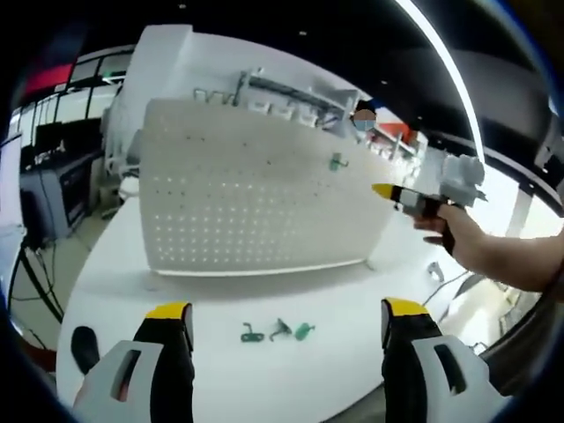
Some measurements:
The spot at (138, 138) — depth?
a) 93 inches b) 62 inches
b
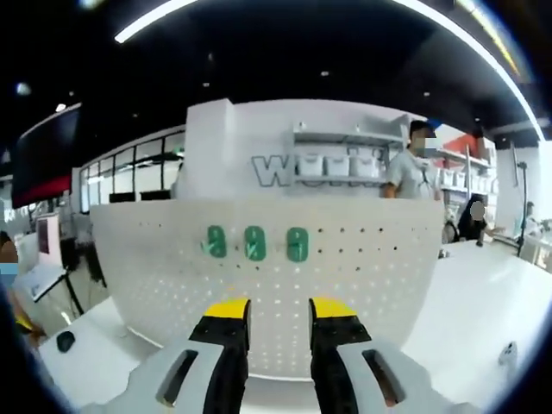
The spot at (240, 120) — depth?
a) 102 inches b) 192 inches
a
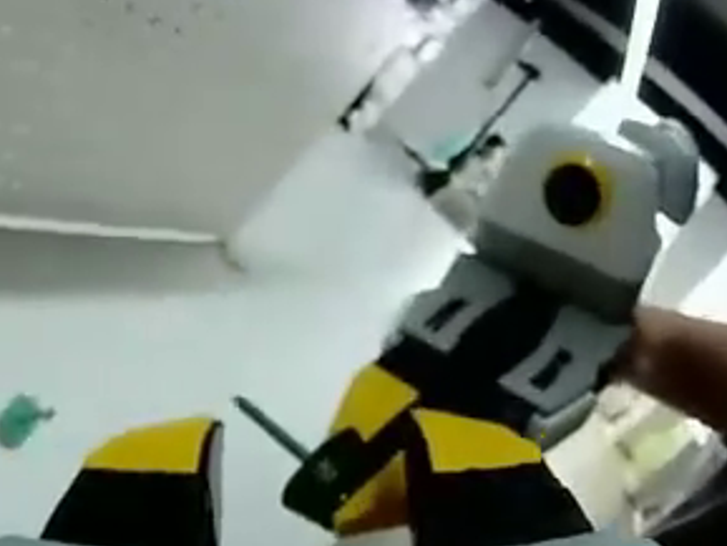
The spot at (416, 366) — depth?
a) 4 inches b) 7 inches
b
